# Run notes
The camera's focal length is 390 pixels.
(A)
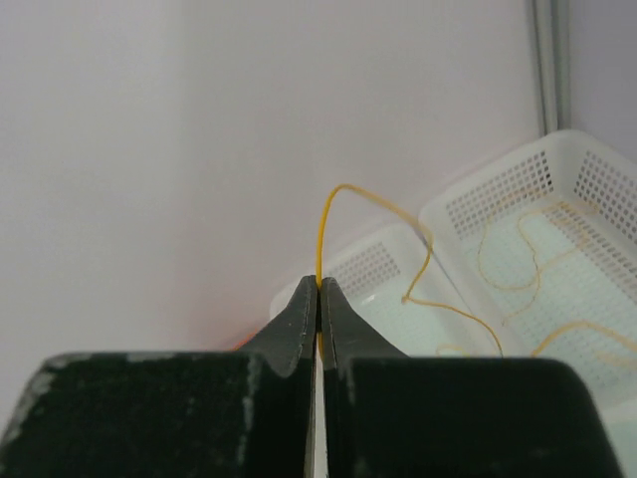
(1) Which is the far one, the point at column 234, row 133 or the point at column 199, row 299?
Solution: the point at column 199, row 299
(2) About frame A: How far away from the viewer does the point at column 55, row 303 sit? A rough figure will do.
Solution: 22 inches
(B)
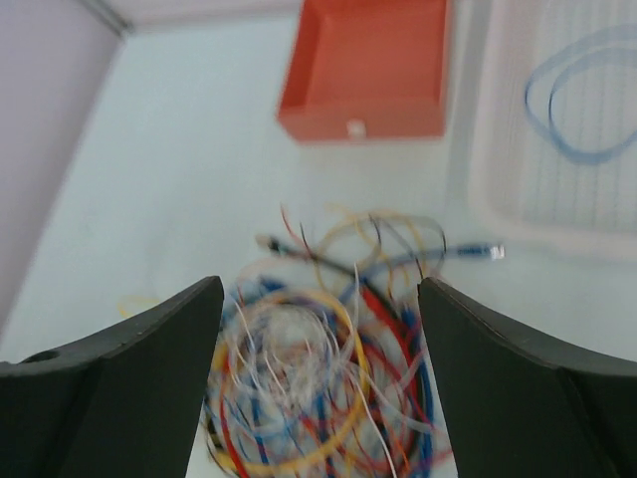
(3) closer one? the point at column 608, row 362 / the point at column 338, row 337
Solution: the point at column 608, row 362
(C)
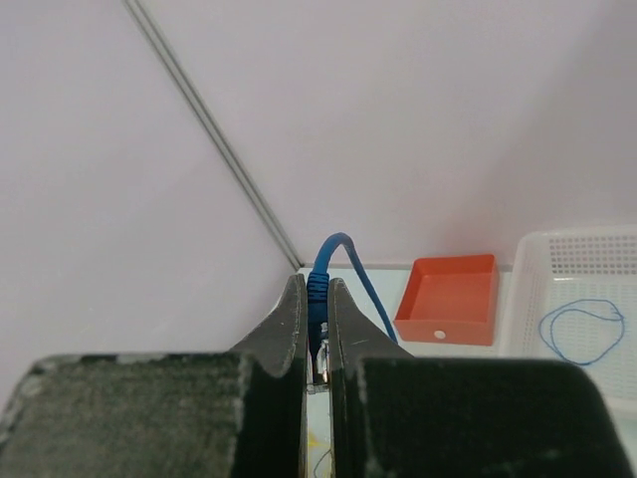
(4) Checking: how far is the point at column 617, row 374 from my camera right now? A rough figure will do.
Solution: 23 inches
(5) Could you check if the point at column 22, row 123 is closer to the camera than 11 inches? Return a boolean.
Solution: false
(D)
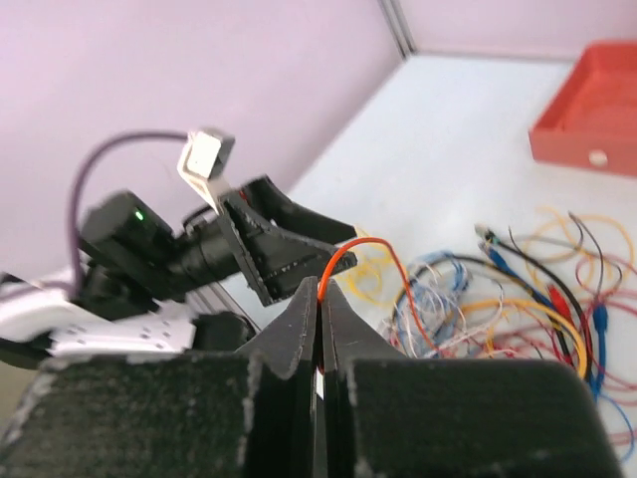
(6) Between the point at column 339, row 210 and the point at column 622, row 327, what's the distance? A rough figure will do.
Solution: 19 inches
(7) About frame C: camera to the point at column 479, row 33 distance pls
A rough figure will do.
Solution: 24 inches
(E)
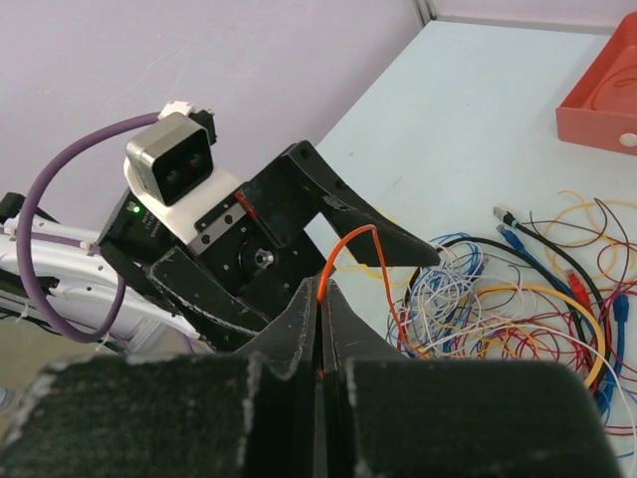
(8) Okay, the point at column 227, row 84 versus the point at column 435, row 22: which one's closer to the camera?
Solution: the point at column 227, row 84
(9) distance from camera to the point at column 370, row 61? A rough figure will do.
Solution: 35 inches
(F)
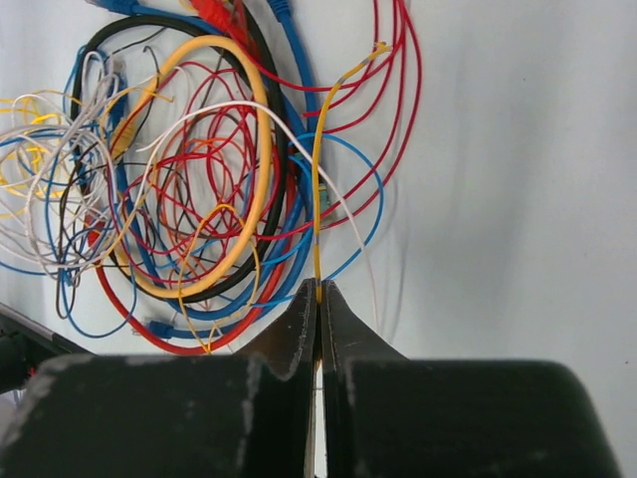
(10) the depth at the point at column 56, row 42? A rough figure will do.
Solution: 14 inches
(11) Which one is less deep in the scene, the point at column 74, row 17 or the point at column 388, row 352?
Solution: the point at column 388, row 352
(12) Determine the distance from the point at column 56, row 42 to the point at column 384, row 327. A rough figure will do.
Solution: 15 inches
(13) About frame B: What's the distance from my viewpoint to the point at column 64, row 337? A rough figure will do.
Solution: 22 inches
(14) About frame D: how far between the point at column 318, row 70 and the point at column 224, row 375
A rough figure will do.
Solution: 36 inches
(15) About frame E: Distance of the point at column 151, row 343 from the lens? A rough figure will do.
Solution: 32 inches
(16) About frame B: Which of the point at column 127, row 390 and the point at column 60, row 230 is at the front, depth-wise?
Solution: the point at column 127, row 390
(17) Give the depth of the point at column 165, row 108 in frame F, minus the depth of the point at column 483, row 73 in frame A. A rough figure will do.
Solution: -8 inches
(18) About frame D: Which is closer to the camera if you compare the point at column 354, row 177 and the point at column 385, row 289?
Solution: the point at column 385, row 289
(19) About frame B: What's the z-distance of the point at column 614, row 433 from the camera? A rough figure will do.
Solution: 2 inches
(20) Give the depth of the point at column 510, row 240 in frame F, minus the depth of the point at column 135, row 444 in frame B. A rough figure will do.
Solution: 4 inches
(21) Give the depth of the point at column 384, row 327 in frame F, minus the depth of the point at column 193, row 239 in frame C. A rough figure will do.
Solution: -30 inches
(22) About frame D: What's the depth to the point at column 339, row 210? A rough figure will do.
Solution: 30 inches
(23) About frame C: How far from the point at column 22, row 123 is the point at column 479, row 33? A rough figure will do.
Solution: 32 inches
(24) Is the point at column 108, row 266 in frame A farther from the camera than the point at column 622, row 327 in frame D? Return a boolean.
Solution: true
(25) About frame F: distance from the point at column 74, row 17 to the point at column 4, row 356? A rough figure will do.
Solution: 14 inches
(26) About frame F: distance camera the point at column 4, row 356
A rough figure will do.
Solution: 17 inches
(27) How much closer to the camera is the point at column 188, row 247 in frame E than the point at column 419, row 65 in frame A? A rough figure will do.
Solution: 9 inches
